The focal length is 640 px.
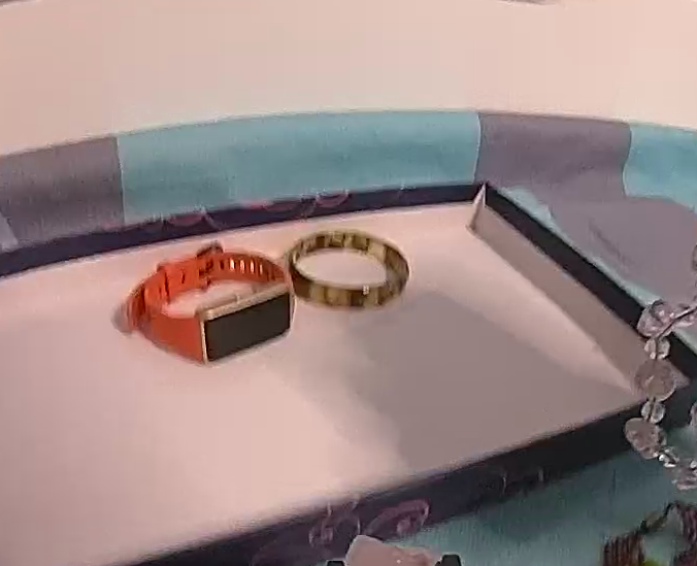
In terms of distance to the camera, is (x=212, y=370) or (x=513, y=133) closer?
(x=212, y=370)

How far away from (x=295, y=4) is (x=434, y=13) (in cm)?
10.1

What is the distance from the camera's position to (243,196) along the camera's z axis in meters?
0.399

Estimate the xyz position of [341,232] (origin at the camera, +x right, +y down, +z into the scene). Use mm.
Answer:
(-4, -28, 343)

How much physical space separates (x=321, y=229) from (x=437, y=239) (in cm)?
7.2

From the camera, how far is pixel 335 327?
11.20 inches

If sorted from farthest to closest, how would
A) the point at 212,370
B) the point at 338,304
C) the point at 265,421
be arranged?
the point at 338,304, the point at 212,370, the point at 265,421

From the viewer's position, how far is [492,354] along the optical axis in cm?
28.0

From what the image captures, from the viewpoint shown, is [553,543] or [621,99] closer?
[553,543]

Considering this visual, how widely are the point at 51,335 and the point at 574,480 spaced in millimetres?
230

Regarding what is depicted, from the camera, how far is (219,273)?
0.998 ft

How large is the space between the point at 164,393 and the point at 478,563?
13.5 centimetres

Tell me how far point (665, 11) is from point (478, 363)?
0.429 m

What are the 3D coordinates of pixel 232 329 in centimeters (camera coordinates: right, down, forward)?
(-4.7, 1.8, 25.3)

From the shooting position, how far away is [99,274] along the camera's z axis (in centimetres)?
29.2

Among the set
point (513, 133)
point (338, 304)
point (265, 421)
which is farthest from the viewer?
point (513, 133)

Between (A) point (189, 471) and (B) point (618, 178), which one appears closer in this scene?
(A) point (189, 471)

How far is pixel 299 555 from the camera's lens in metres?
0.171

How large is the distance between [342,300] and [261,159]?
0.468 ft

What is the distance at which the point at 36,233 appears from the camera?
0.350m

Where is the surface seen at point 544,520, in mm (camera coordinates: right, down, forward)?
(69, 81, 203)

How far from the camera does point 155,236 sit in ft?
0.986

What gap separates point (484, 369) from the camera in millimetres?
270
